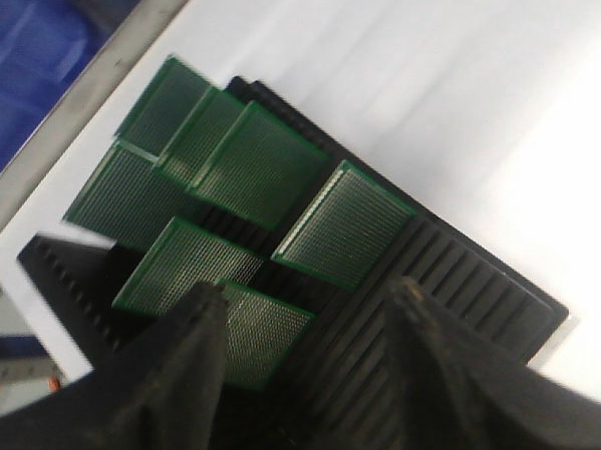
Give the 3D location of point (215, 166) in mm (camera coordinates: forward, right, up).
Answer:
(269, -47, 32)

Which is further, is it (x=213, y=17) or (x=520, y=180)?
(x=213, y=17)

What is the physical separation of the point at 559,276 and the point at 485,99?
4.75 inches

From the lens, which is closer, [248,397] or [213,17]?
[248,397]

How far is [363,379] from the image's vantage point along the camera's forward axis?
0.955ft

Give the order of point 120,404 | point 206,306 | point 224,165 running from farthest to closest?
point 224,165
point 206,306
point 120,404

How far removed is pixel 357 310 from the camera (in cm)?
29.6

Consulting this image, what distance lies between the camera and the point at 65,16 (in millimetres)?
379

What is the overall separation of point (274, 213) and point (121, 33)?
0.219 metres

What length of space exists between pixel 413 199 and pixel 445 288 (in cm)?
6.2

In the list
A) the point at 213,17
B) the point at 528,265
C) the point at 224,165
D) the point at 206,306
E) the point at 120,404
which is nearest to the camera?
the point at 120,404

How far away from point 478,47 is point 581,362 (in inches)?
8.13

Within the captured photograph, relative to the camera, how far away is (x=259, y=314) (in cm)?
28.5

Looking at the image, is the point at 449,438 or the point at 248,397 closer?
the point at 449,438

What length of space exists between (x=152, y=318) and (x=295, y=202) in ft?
0.382

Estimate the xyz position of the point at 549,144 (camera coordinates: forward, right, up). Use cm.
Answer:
(30.6, 15.4, 5.0)

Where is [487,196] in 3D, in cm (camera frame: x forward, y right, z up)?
(31.2, 11.8, 1.8)

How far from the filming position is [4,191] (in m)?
0.416

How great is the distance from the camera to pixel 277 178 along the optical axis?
0.299 metres

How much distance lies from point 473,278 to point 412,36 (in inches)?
7.16

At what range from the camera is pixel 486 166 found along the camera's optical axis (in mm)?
316

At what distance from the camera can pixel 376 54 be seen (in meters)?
0.355

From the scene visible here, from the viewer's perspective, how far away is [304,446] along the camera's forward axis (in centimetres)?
30.1
